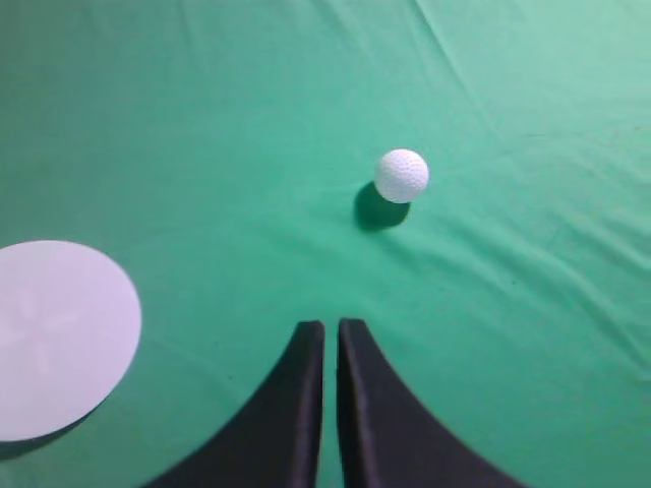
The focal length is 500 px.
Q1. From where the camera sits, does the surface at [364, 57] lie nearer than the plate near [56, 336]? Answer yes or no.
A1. no

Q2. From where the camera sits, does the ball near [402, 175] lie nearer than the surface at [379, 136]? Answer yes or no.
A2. yes

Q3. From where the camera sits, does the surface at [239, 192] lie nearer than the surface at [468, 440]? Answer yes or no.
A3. no

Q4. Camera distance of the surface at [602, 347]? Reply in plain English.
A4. Seen from the camera, the surface at [602, 347] lies at a depth of 13.5 inches.

